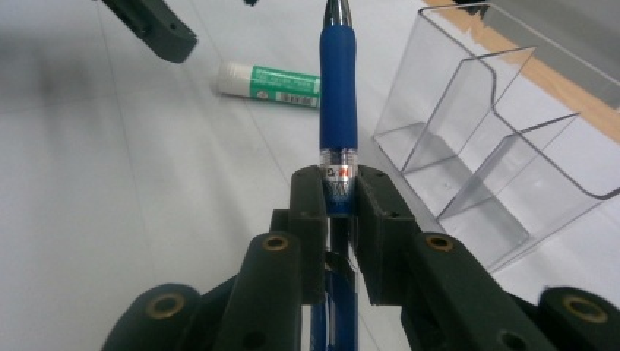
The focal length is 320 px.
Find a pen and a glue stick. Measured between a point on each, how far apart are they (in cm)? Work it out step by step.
Pen: pixel (338, 107), depth ~ 9.8 cm
Glue stick: pixel (255, 82), depth ~ 24.9 cm
Gap in the image plane ~ 7.3 cm
Depth gap = 24.9 - 9.8 = 15.1 cm
Straight-line distance = sqrt(gap in the image plane**2 + depth gap**2) = sqrt(7.3**2 + 15.1**2) = 16.8 cm
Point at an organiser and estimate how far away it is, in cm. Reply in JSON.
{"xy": [497, 130], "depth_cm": 15.1}
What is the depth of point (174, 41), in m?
0.145
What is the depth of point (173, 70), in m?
0.277
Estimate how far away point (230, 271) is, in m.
0.176
